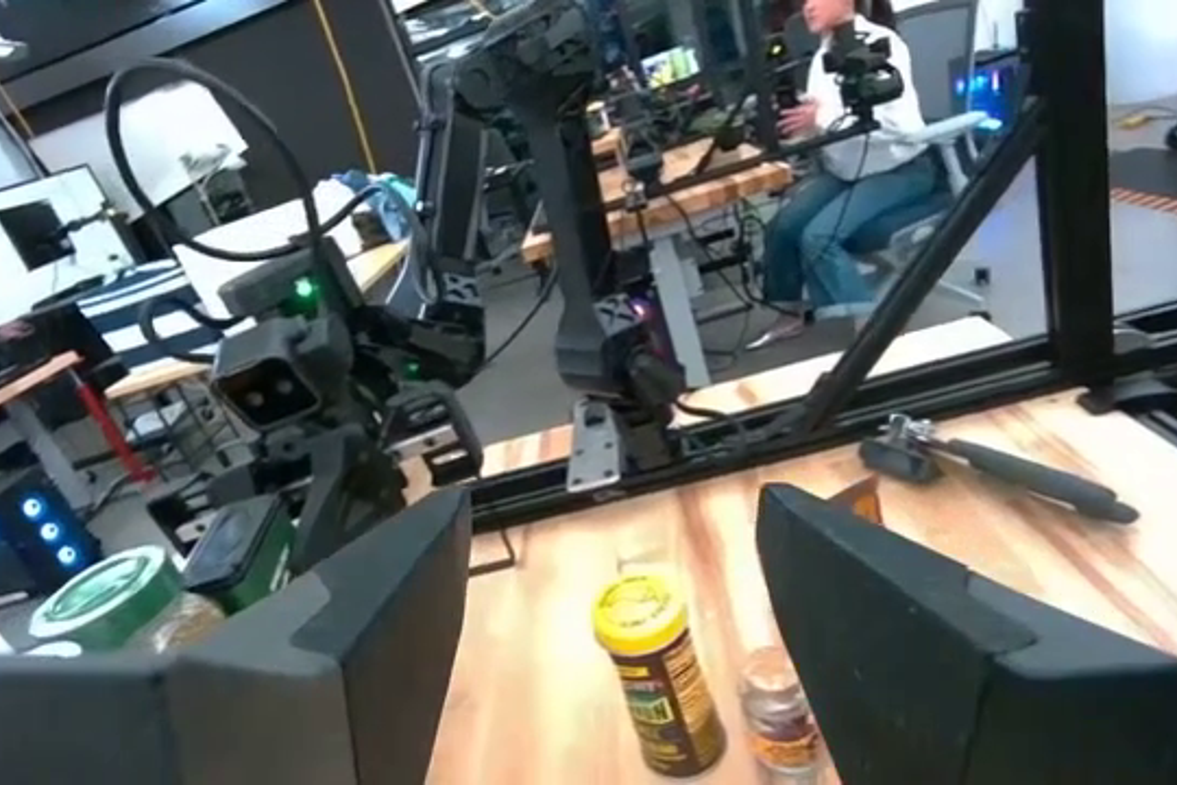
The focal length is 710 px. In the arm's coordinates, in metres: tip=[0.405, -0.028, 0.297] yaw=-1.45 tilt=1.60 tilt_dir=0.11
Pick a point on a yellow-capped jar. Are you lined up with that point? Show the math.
Yellow-capped jar: at (648, 668)
Going straight down, the gripper lands: below the image
Offset right in the image ≈ -0.028 m
Offset up in the image ≈ 0.196 m
Image right, in the arm's axes = (cos(yaw), sin(yaw)) = (cos(-1.45), sin(-1.45)) = (0.121, -0.993)
Image up, in the arm's axes = (-sin(yaw), cos(yaw)) = (0.993, 0.121)
Move = offset right × image right + offset up × image up = -0.028 × (0.121, -0.993) + 0.196 × (0.993, 0.121) = (0.191, 0.052) m
Target = tip + move = (0.405, -0.028) + (0.191, 0.052) = (0.596, 0.024) m
Length of the move = √(0.191² + 0.052²) = 0.198 m
Lined up (within 0.02 m)? 0.198 ≥ 0.02, so no
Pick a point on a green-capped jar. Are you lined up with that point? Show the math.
Green-capped jar: at (101, 600)
Going straight down, the gripper lands: below the image
Offset right in the image ≈ -0.178 m
Offset up in the image ≈ 0.097 m
Image right, in the arm's axes = (cos(yaw), sin(yaw)) = (cos(-1.45), sin(-1.45)) = (0.121, -0.993)
Image up, in the arm's axes = (-sin(yaw), cos(yaw)) = (0.993, 0.121)
Move = offset right × image right + offset up × image up = -0.178 × (0.121, -0.993) + 0.097 × (0.993, 0.121) = (0.075, 0.188) m
Target = tip + move = (0.405, -0.028) + (0.075, 0.188) = (0.480, 0.160) m
Length of the move = √(0.075² + 0.188²) = 0.202 m
Lined up (within 0.02 m)? 0.202 ≥ 0.02, so no
